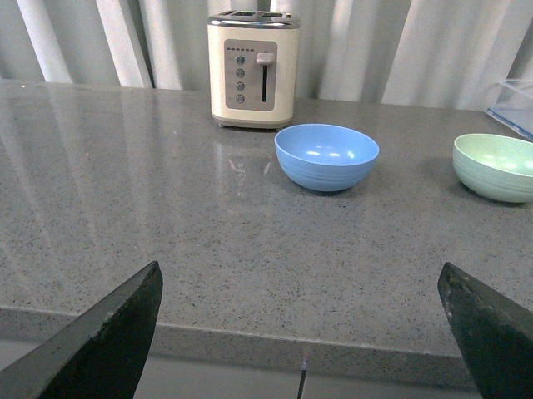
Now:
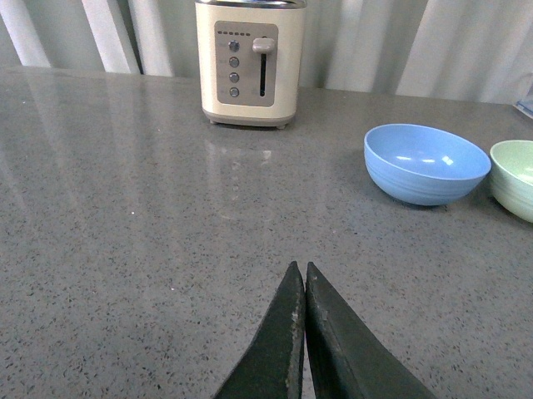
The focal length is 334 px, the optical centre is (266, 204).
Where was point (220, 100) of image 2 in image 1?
[227, 106]
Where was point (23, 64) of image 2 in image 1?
[47, 80]
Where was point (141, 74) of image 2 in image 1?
[154, 88]
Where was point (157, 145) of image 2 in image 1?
[174, 143]
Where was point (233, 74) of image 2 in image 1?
[239, 83]
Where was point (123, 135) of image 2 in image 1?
[144, 136]
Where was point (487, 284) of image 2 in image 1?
[449, 240]
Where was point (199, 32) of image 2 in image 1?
[210, 48]
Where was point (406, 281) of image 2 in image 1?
[384, 238]
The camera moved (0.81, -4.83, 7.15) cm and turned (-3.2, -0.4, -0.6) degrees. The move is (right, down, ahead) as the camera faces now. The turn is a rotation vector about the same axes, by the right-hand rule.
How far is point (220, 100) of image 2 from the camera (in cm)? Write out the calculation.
Same point in image 1: (227, 106)
Lens distortion: small
Without the rotation = (227, 106) rotated by (3.2, 0.4, 0.6) degrees = (230, 85)
Parallax in y = 85 - 100 = -15 px
Pixels from centre = 85 - 204 = -119 px
Depth = (focal length * move down - pixels from centre * move ahead) / parallax = (334 * (-4.83) - (-119) * 7.15) / (-15) = (-1613.22 - (-850.85)) / (-15) = -762.37 / (-15) = 50.8 cm
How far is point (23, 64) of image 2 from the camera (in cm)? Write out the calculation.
Same point in image 1: (47, 80)
Lens distortion: small
Without the rotation = (47, 80) rotated by (3.2, 0.4, 0.6) degrees = (47, 57)
Parallax in x = 47 - 23 = 24 px
Pixels from centre = 47 - 266 = -219 px
Depth = (focal length * move right - pixels from centre * move ahead) / parallax = (334 * 0.81 - (-219) * 7.15) / 24 = (270.54 - (-1565.85)) / 24 = 1836.39 / 24 = 76.5 cm
